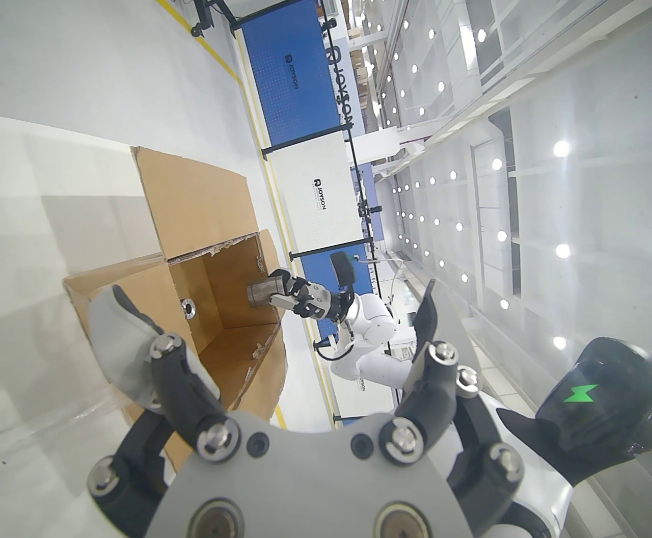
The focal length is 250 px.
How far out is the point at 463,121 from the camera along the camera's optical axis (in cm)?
478.8

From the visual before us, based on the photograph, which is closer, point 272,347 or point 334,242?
point 272,347

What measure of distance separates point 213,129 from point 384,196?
6.441 meters

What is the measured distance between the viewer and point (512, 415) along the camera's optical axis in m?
0.449

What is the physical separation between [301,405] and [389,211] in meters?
6.378

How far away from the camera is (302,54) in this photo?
2.721 m

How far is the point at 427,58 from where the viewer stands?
5.405m

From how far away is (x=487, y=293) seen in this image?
5525 millimetres

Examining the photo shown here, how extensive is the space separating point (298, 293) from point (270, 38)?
3.629 meters

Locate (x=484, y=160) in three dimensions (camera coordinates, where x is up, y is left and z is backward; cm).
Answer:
(236.8, -362.3, -494.9)

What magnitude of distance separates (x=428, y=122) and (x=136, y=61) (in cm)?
600.1

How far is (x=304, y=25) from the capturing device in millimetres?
2646

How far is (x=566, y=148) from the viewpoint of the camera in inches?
132.83

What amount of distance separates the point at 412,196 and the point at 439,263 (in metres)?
2.161

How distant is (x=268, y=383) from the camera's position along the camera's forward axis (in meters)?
0.471

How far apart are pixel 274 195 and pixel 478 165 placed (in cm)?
474.6

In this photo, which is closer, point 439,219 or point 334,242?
point 334,242

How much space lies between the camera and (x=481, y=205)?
17.232 feet

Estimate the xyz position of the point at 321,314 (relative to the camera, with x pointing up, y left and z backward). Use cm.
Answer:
(-7.9, -1.9, -47.6)

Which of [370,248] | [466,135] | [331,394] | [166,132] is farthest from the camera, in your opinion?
[466,135]

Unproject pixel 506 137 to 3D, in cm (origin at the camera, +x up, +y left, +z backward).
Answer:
(257.5, -369.1, -439.4)

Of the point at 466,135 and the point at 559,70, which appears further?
the point at 466,135

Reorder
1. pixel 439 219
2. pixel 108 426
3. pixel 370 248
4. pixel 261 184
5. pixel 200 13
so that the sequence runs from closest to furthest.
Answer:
pixel 108 426 < pixel 200 13 < pixel 261 184 < pixel 370 248 < pixel 439 219
